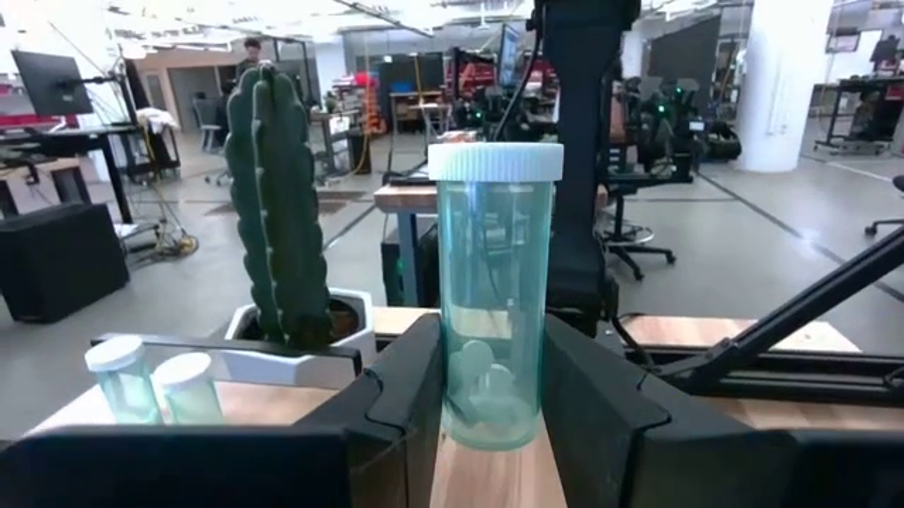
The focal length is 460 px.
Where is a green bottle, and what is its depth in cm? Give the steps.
Pixel: (492, 289)
Endpoints: (495, 143), (495, 450)
Apparent size = 450 - 143 = 307 px
True size ~ 6.2 cm
Distance from the camera = focal length * true size / apparent size = 460 * 6.2 / 307 = 9.3 cm
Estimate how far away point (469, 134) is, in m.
2.018
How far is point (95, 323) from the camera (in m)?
2.498
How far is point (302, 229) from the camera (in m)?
0.359
